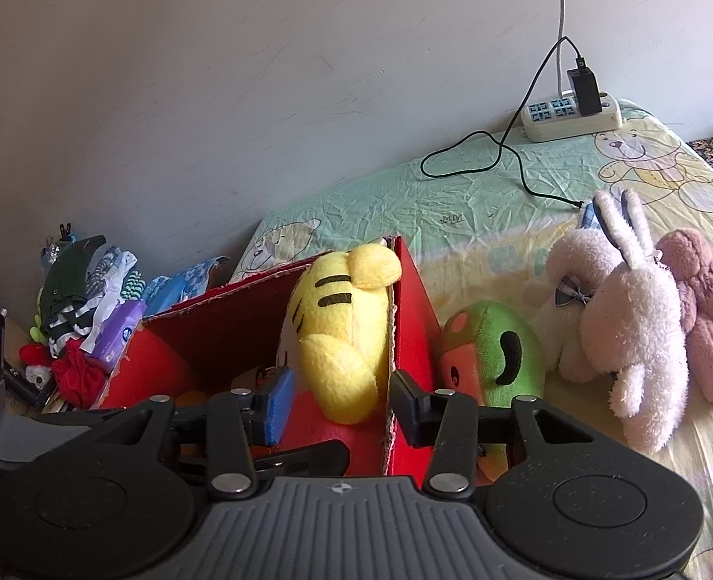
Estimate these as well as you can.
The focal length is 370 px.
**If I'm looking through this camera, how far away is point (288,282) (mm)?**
293 millimeters.

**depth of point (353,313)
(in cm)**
18.6 centimeters.

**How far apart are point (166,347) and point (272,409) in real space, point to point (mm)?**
339 millimeters.

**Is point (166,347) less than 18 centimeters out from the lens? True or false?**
False.

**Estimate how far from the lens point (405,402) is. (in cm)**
10.7 centimeters.

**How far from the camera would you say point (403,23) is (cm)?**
47.1 centimeters.

